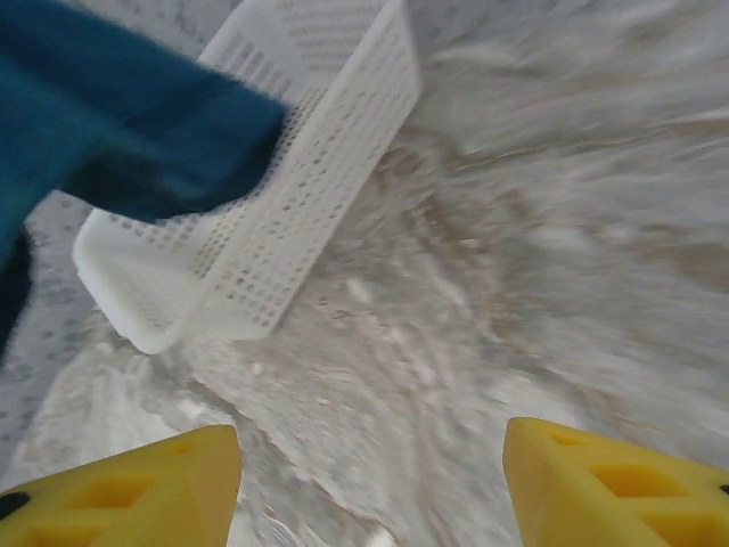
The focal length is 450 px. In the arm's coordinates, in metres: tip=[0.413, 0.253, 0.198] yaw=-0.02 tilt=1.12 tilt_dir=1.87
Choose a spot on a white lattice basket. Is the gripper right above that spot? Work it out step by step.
White lattice basket: pixel (291, 218)
Going straight down, the gripper lands at: (566, 509)
Gap right in the picture ≈ -0.135 m
Gap up in the picture ≈ 0.201 m
Picture right, in the arm's axes = (cos(yaw), sin(yaw)) = (cos(-0.02), sin(-0.02)) = (1.000, -0.020)
Picture up, in the arm's axes = (-sin(yaw), cos(yaw)) = (0.020, 1.000)
Move = gap right × picture right + gap up × picture up = -0.135 × (1.000, -0.020) + 0.201 × (0.020, 1.000) = (-0.131, 0.204) m
Goal = tip + move = (0.413, 0.253) + (-0.131, 0.204) = (0.282, 0.457) m
Length of the move = √((-0.131)² + 0.204²) = 0.242 m
Lined up (within 0.02 m)? 0.242 ≥ 0.02, so no
